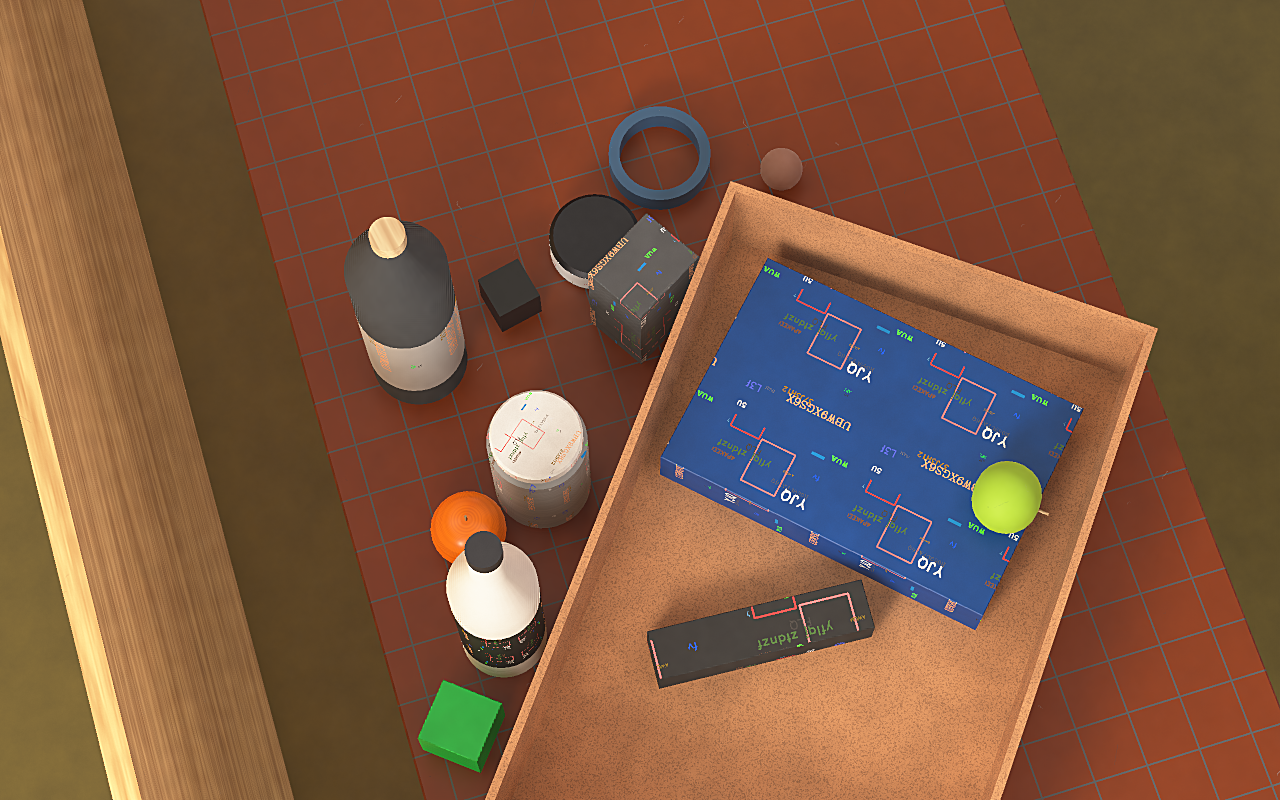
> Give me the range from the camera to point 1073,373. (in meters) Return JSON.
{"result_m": 2.36}
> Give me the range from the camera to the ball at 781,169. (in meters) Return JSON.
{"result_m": 2.38}
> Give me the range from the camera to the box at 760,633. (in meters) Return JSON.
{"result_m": 2.24}
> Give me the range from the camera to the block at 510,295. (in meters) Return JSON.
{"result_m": 2.34}
